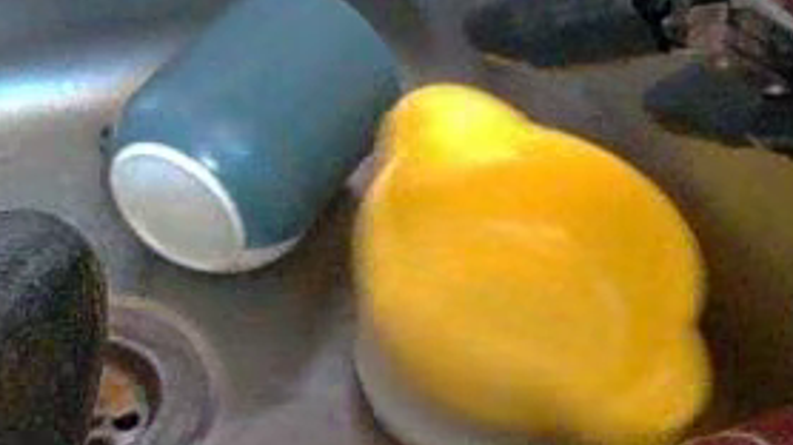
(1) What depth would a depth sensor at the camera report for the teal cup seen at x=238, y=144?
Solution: About 390mm.
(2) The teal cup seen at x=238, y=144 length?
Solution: About 115mm.
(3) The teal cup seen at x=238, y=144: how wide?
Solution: About 74mm.
